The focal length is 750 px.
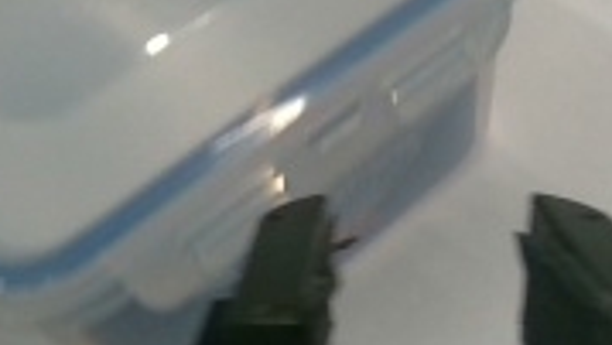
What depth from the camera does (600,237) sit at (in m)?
0.087

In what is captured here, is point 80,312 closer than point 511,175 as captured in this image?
Yes

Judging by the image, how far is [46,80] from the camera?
13.7 cm

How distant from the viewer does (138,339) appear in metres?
0.176

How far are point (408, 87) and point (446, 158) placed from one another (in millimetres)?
56

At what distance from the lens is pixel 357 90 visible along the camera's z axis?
130 mm

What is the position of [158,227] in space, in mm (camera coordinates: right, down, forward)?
(-23, 9, 117)

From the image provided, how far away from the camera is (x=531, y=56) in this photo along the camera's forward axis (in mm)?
207

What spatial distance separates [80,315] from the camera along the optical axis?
116 mm

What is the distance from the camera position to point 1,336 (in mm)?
183

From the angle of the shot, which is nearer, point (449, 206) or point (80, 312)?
point (80, 312)

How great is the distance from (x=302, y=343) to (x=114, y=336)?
115 mm

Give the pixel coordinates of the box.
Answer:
[87,29]

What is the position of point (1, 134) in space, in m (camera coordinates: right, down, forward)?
(-0.051, -0.006, 0.131)

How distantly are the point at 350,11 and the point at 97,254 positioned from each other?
0.061 metres

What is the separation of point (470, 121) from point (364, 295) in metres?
0.054

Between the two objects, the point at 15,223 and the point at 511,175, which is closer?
the point at 15,223

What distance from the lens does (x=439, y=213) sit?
183 mm
